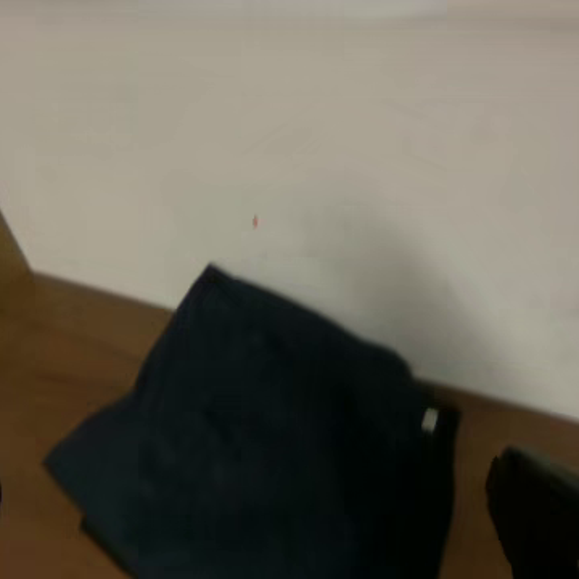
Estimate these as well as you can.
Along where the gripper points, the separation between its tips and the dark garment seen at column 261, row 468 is 0.25 m.
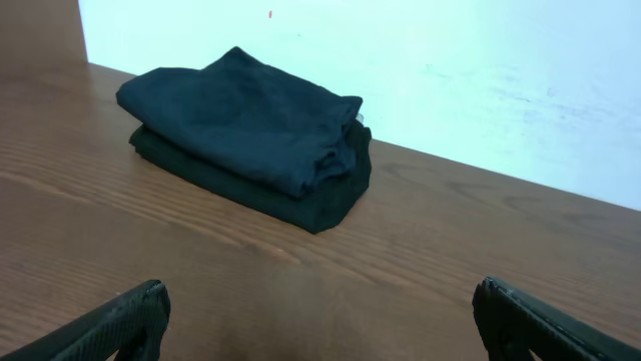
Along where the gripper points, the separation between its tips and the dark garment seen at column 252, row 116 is 0.36 m.
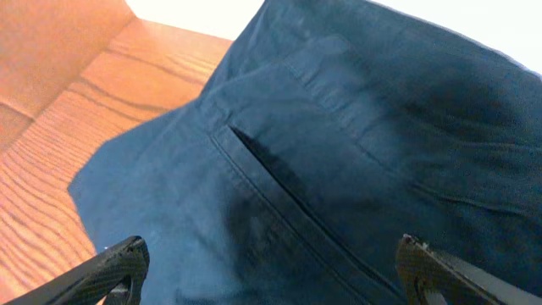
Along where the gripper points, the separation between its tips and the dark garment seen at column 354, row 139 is 0.08 m.
